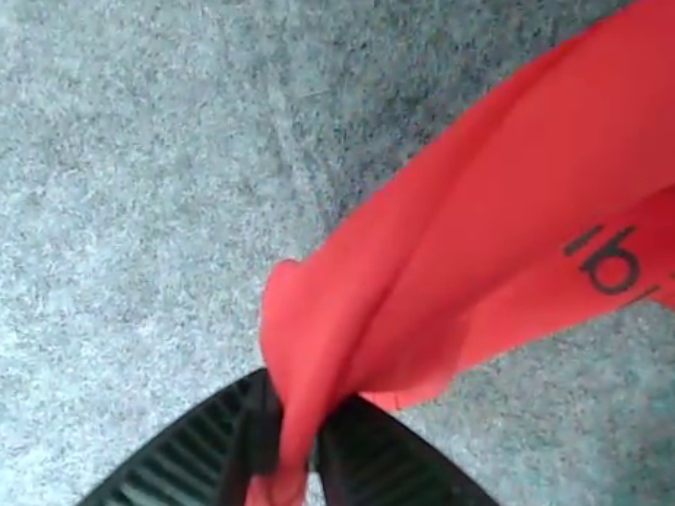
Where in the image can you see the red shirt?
(560, 230)

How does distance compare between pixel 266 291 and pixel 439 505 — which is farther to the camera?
pixel 266 291

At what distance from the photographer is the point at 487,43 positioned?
18.5cm

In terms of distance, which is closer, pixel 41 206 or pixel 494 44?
pixel 494 44

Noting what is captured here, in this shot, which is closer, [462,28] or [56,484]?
[462,28]

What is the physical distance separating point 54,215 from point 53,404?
0.221 ft

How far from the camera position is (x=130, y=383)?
0.221m

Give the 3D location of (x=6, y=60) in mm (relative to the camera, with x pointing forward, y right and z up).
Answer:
(195, -97, 56)

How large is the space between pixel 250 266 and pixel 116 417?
0.243ft

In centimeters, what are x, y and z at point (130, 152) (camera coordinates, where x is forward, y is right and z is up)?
(20.0, -6.3, 3.0)

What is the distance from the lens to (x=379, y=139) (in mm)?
194

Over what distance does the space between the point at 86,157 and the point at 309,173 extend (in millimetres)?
68

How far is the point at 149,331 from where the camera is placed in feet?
0.705

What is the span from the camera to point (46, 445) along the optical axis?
0.231 meters

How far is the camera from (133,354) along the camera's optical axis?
218 millimetres

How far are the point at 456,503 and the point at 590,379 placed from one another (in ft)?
0.431

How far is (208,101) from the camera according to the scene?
19.4 centimetres

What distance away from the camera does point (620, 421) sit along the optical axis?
0.691 ft
